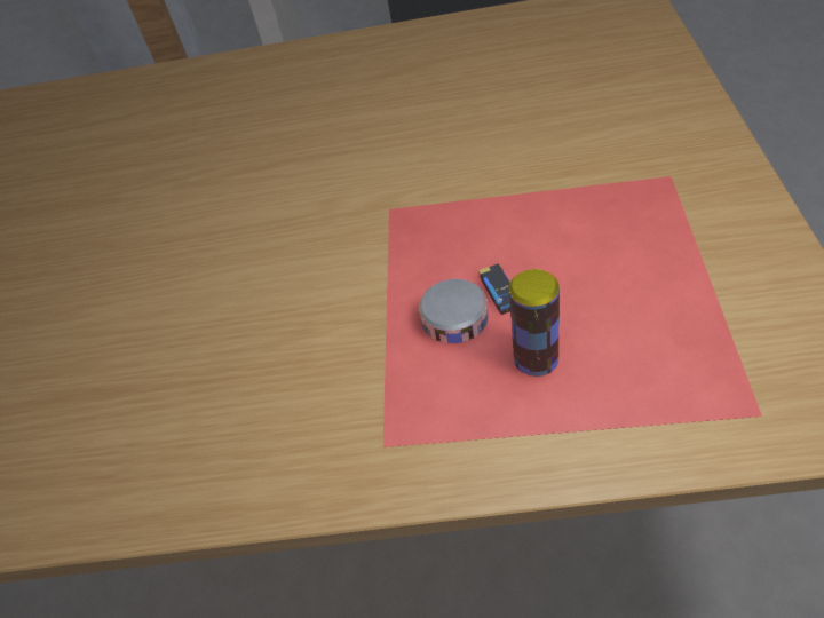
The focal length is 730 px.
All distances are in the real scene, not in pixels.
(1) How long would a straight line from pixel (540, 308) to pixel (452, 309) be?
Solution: 160 mm
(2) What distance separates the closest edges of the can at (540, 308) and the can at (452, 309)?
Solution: 52 mm
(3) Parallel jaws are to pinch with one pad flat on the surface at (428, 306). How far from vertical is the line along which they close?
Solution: 1 deg
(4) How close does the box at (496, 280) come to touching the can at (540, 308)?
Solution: 56 mm
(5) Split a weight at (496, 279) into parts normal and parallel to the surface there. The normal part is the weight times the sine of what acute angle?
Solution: 90 deg
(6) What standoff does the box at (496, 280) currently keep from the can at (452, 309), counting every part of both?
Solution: 13 mm
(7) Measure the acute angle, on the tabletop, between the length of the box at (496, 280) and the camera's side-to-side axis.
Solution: 72 deg
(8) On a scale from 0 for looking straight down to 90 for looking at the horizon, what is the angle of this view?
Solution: 42 deg
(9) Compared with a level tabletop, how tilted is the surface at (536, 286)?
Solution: 0 deg
